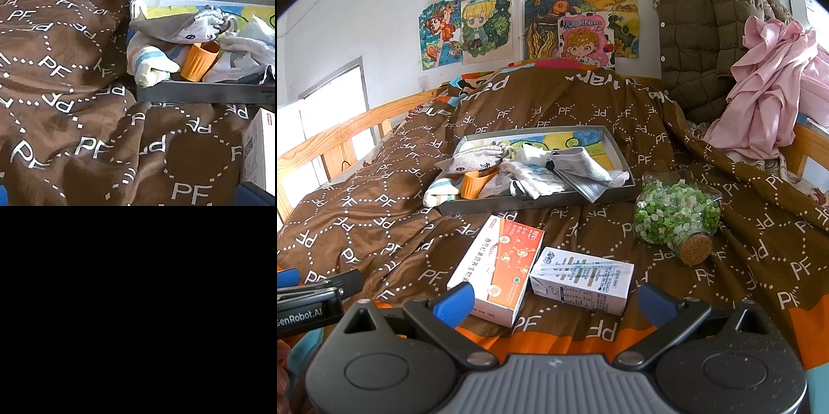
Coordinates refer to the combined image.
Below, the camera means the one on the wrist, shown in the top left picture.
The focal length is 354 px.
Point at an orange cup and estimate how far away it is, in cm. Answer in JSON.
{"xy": [200, 61], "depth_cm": 39.5}
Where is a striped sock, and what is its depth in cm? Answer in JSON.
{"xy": [150, 63], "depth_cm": 36.9}
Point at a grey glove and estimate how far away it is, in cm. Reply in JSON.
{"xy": [183, 30], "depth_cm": 37.4}
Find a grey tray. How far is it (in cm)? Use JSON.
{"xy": [211, 94], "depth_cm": 41.5}
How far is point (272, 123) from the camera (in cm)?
31.5
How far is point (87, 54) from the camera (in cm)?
42.2
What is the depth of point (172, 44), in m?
0.41
